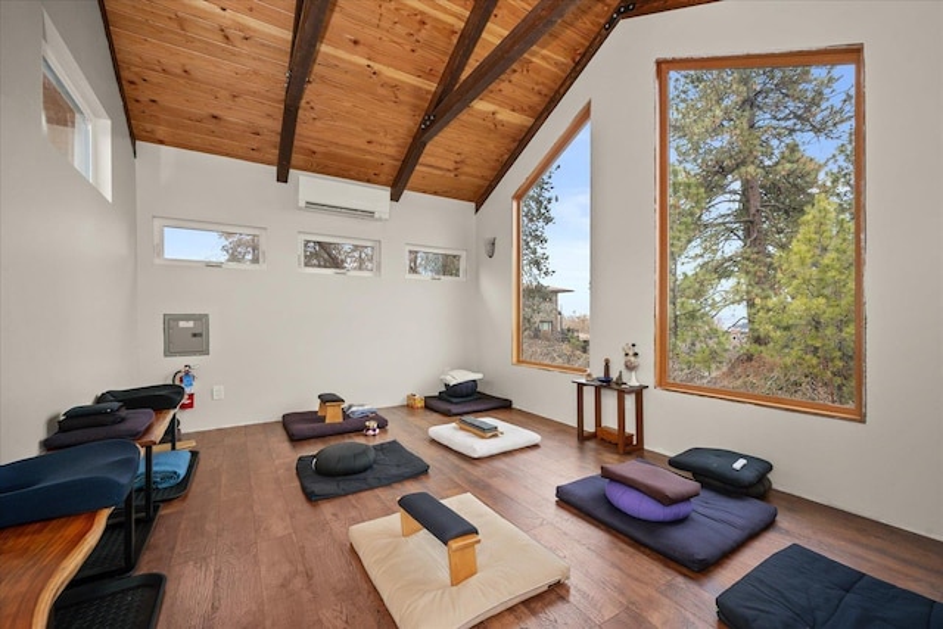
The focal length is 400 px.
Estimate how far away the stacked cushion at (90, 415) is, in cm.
202.3
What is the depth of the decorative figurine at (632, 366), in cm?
349.6
